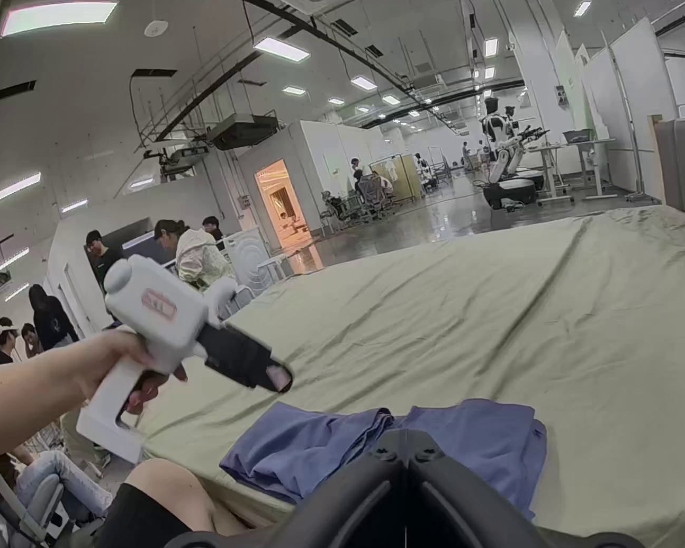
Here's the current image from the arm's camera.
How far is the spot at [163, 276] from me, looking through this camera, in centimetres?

28.0 centimetres.

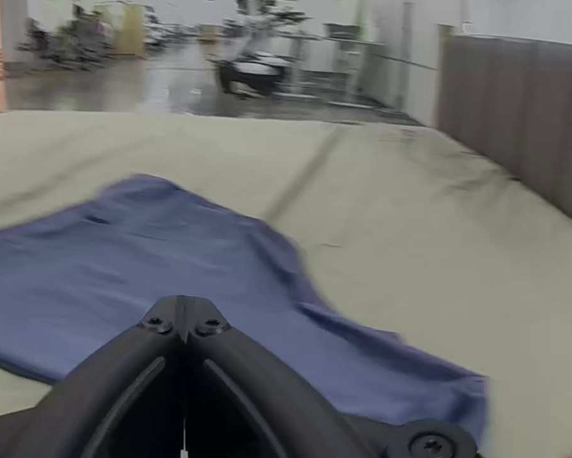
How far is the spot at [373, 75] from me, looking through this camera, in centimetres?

404.1 centimetres.

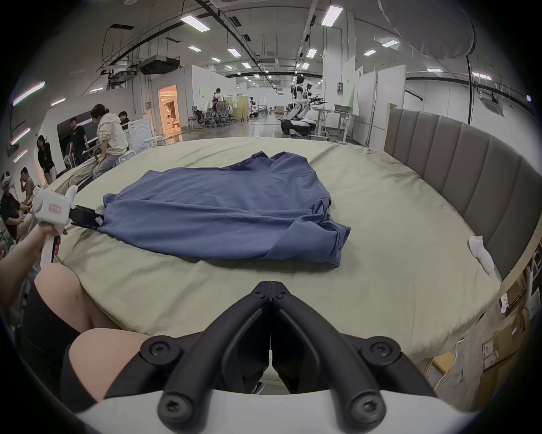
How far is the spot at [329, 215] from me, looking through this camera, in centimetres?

30.4 centimetres.

